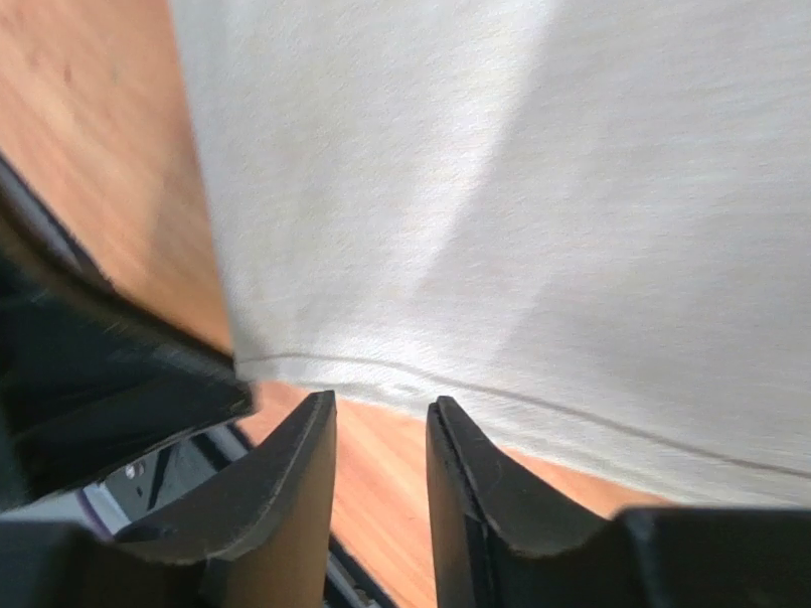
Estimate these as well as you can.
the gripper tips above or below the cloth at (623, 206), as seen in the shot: below
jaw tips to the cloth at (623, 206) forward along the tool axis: 0.040 meters
